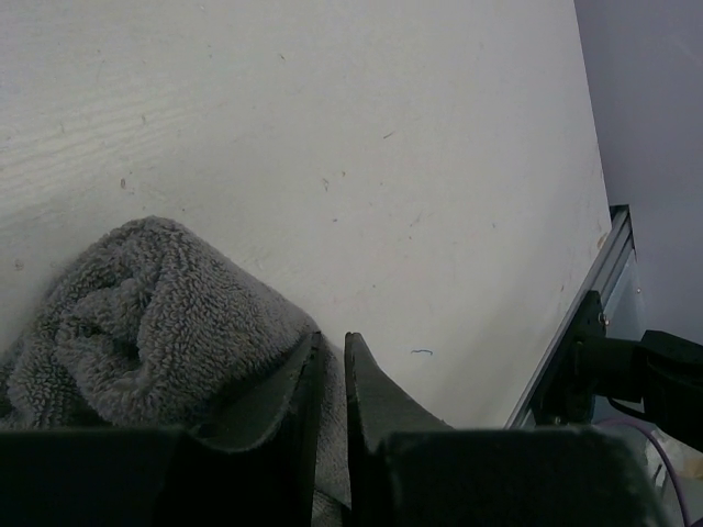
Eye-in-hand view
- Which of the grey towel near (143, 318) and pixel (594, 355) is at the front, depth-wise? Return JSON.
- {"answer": "grey towel near (143, 318)"}
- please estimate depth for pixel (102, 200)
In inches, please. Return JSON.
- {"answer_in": 6.1}
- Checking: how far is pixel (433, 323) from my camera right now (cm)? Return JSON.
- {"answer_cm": 30.0}
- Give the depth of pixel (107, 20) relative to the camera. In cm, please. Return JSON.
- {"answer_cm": 15.6}
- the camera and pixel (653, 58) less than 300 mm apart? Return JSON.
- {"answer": false}
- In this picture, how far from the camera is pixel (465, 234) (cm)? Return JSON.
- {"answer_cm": 32.9}
